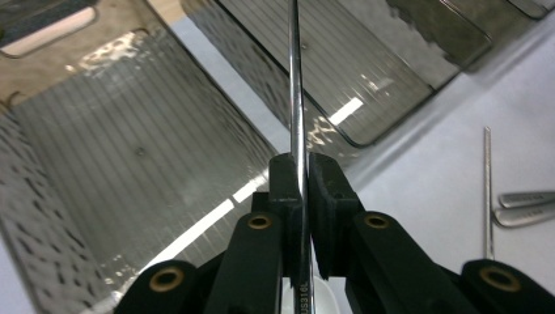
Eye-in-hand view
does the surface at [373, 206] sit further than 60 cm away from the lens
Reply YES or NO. NO
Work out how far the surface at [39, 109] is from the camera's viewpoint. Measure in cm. 27 cm
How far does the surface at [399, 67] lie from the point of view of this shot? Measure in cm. 30 cm
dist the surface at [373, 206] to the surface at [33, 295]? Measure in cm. 24 cm
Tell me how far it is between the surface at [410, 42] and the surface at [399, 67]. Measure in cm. 3 cm
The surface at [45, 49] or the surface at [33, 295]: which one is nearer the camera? the surface at [33, 295]
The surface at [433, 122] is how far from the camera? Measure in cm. 28 cm
